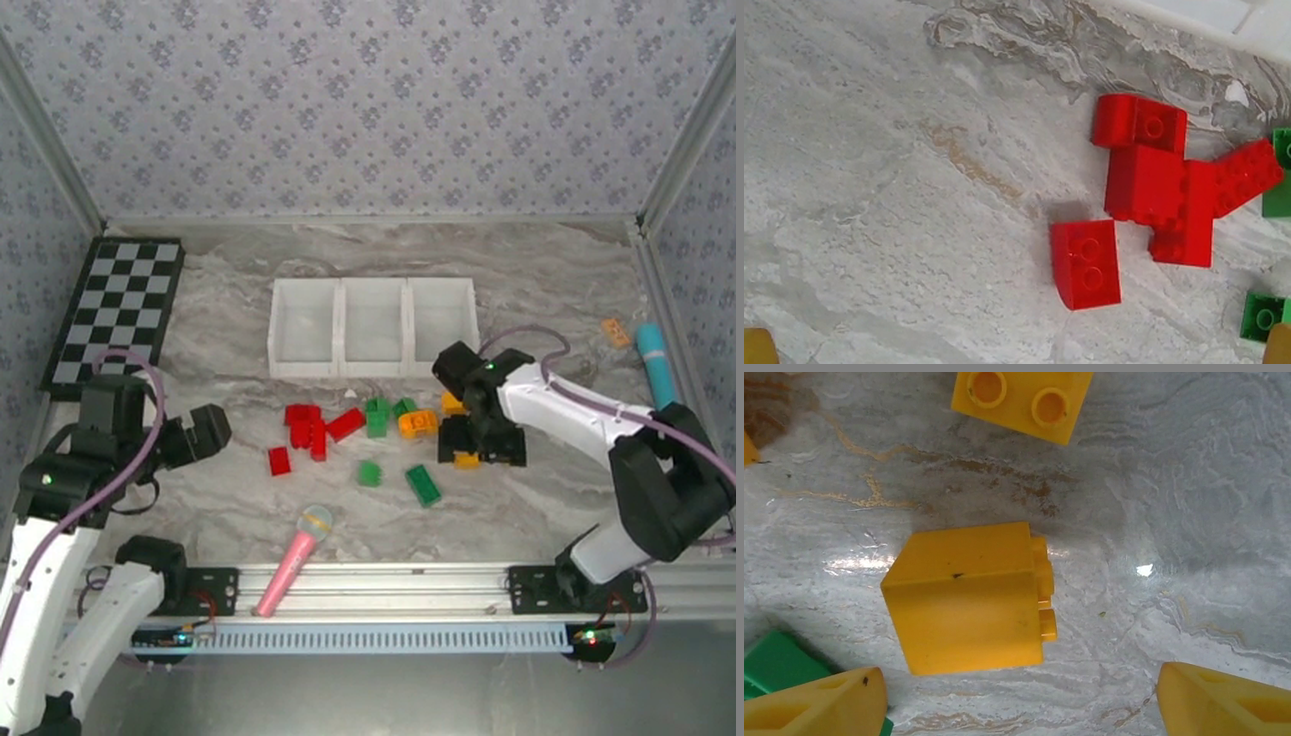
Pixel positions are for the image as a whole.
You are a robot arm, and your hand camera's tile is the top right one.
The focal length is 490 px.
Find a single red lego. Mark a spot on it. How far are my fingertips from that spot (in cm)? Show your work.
Where the fingertips would meet: at (1017, 354), depth ≈ 9.3 cm
Single red lego: at (1086, 263), depth ≈ 27.3 cm
Ahead = object depth - fingertip depth = 27.3 - 9.3 = 18.0 cm
Right of the fingertips ≈ 4.1 cm
Down from the fingertips ≈ 1.7 cm
Distance = √(ahead² + right² + down²) = √(18.0² + 4.1² + 1.7²) = 18.5 cm
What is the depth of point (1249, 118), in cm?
35.3
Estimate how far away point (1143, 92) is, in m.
0.325
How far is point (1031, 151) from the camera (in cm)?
29.3
